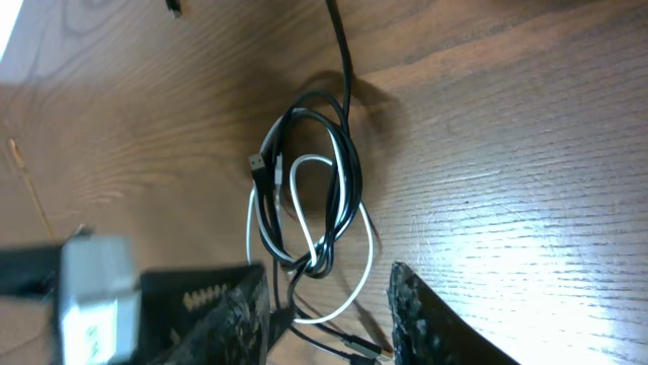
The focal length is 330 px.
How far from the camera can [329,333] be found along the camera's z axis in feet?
1.019

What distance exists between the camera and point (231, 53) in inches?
11.27

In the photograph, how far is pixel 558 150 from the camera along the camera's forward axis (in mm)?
169

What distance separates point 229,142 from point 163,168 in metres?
0.140

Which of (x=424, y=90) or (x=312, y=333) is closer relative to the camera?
(x=424, y=90)

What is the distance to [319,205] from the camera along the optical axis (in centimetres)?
27.4

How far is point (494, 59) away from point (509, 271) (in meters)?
0.125

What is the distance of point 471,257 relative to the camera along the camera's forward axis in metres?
0.211

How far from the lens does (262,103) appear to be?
28.1cm

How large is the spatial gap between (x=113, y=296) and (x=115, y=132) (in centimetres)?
39.9

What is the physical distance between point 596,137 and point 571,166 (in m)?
0.017

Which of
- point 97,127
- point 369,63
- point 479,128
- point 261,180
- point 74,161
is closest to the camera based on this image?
point 479,128

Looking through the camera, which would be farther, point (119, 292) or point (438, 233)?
point (438, 233)

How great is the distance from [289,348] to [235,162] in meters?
0.209

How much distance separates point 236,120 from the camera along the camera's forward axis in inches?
12.01

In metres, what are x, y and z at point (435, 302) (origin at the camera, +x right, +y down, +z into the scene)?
(0.025, 0.026, 0.070)

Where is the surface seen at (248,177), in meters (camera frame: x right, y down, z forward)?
(-0.070, -0.003, 0.318)

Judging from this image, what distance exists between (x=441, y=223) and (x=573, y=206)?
0.234 ft

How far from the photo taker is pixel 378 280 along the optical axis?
260 millimetres

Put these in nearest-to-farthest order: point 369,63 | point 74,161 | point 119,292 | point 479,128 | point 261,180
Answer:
1. point 119,292
2. point 479,128
3. point 369,63
4. point 261,180
5. point 74,161

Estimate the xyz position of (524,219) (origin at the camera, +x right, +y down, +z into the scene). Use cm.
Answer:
(11.7, 2.2, 18.7)

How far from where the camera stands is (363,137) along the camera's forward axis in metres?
0.233
